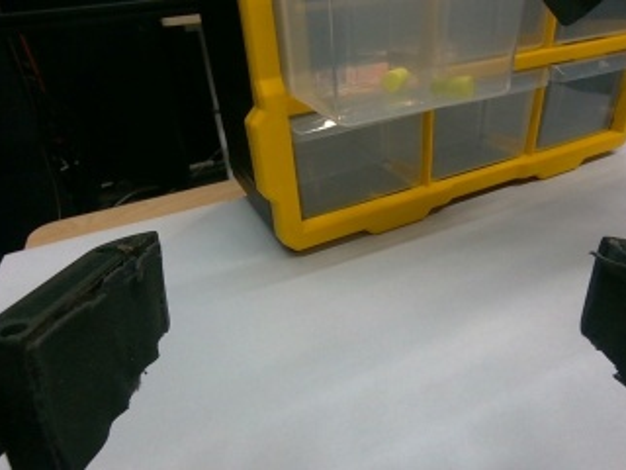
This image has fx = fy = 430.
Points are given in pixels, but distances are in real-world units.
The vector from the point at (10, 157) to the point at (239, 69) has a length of 1163 millimetres.
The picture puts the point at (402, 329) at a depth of 255 millimetres.
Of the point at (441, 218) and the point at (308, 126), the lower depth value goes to the point at (308, 126).
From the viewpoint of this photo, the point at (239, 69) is 288 millimetres away.
